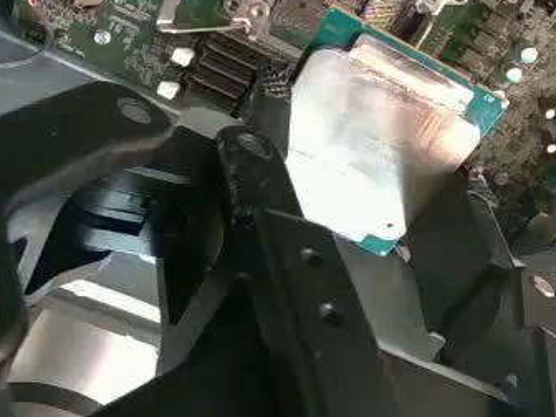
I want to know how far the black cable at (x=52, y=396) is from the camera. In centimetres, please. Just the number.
37.8

